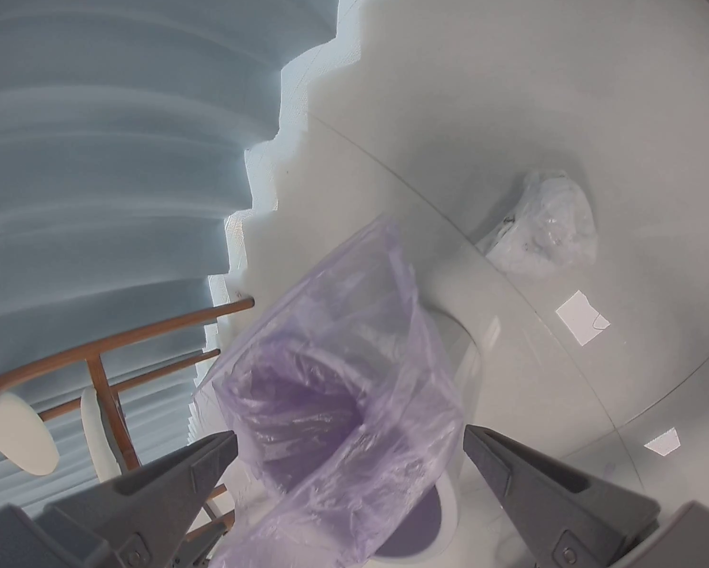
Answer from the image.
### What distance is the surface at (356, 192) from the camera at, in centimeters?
38.7

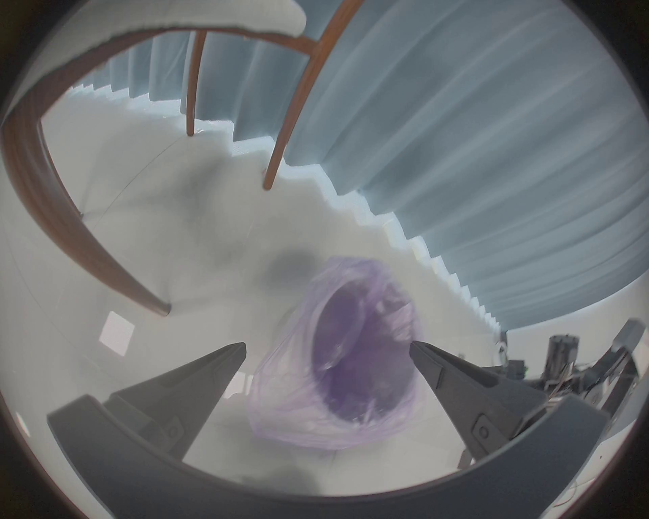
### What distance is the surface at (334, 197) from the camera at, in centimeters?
64.4

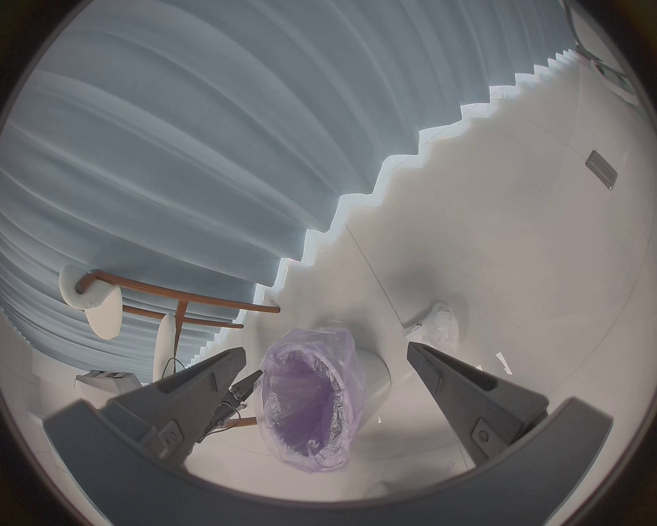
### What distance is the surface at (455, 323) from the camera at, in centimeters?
30.5

